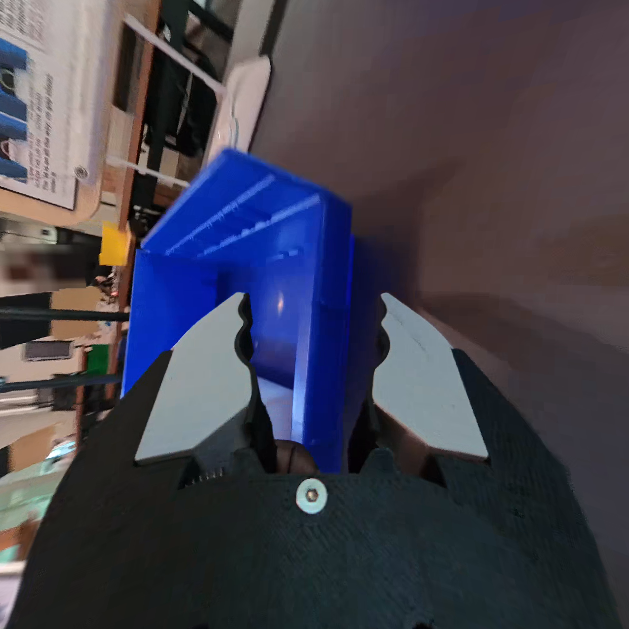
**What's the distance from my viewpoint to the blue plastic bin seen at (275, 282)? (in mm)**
264 mm.

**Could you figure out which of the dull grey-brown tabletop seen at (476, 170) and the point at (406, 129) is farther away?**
The point at (406, 129).

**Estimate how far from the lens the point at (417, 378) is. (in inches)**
3.1 in.

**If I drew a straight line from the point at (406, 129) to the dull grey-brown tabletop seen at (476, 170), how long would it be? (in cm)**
6.1 cm.

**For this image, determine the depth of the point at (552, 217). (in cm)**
11.1 cm.

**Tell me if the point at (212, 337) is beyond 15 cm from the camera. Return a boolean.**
False

